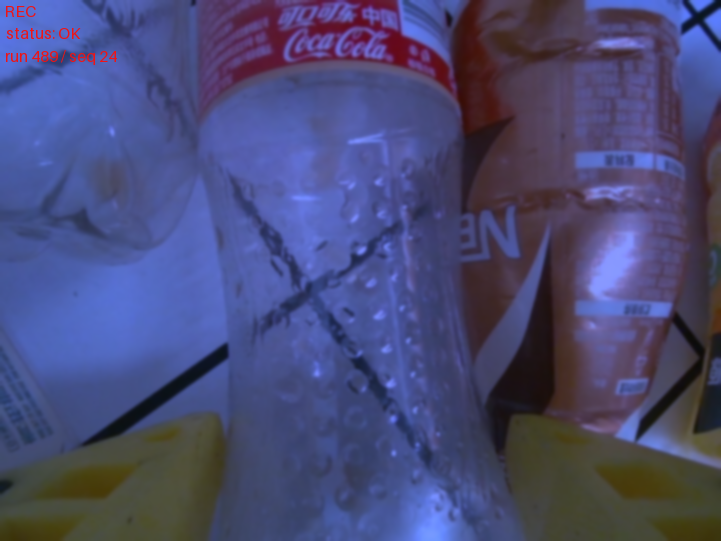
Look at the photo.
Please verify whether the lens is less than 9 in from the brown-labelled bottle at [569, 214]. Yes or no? yes
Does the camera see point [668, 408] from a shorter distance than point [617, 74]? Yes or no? no
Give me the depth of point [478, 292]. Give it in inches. 3.9
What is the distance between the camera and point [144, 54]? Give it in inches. 5.4
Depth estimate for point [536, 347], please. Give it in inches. 3.7
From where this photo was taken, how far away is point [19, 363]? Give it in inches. 4.5
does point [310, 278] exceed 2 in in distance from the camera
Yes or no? yes
